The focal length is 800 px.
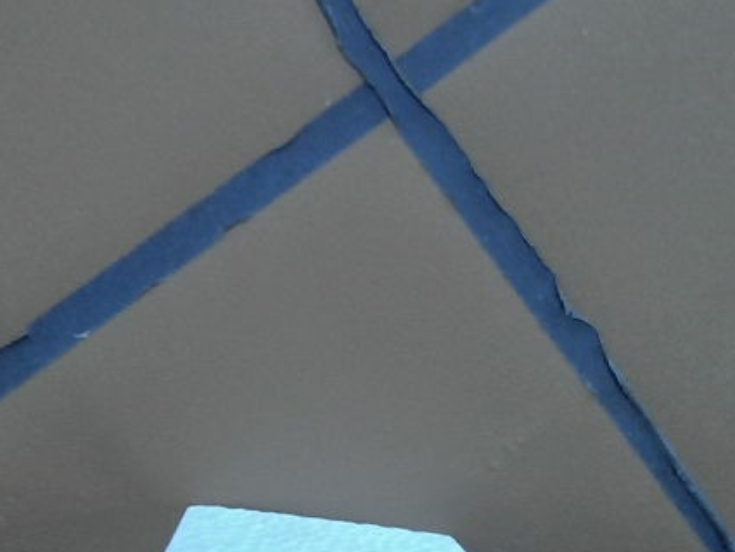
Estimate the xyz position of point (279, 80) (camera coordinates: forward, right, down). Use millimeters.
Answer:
(180, -20, -43)

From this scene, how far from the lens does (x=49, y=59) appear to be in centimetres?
17.5

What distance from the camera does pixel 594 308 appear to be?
0.185m

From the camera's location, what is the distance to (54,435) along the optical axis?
0.168 meters

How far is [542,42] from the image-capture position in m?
0.187

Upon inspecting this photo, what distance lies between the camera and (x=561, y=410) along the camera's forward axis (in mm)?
182

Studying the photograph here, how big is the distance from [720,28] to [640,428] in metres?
0.092

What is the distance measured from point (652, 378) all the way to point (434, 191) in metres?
0.064

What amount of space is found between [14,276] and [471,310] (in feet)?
0.329

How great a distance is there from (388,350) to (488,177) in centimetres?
4.5

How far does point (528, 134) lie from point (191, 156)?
75 mm

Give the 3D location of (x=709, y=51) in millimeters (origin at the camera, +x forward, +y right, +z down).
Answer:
(190, 77, -50)

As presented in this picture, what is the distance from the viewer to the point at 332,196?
7.08 inches

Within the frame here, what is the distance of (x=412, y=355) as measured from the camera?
0.587 feet

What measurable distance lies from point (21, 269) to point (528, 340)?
11.2 centimetres

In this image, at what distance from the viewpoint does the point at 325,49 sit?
0.182m

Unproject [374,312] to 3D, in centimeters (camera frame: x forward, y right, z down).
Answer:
(17.9, 0.1, 0.8)

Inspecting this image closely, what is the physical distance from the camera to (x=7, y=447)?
0.547 feet
